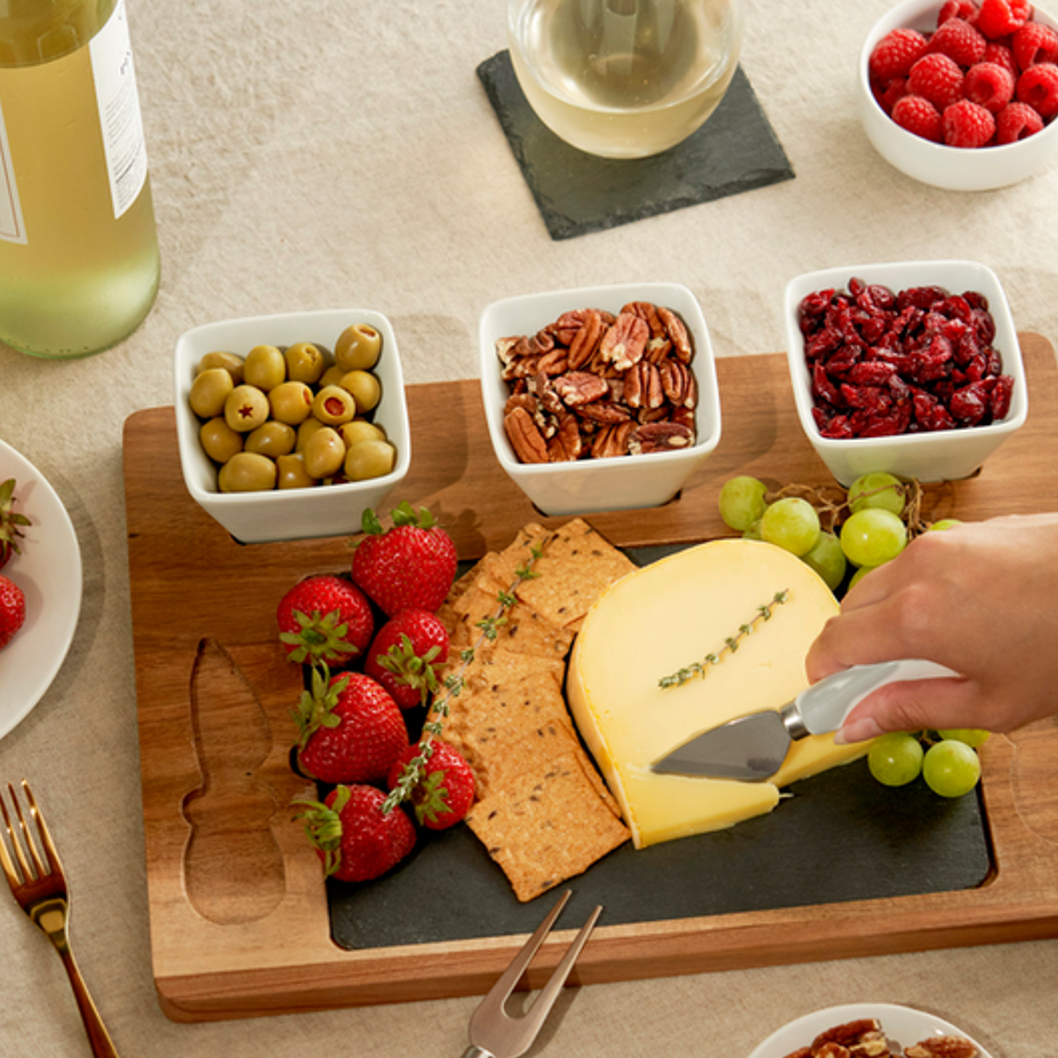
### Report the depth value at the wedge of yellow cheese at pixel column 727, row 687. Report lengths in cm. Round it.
It's 77 centimetres away.

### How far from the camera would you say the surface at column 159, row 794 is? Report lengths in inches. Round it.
Somewhere near 30 inches.

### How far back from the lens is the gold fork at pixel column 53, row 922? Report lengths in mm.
It's roughly 763 millimetres from the lens.

